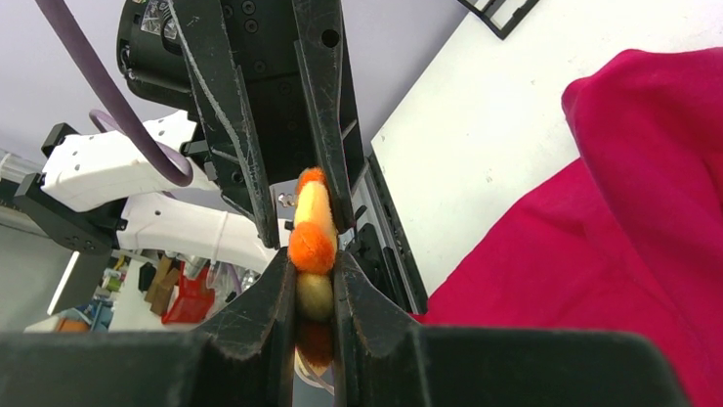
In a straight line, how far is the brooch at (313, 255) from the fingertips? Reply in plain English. Straight-line range from the fingertips to the brooch at (313, 255): 33 mm.
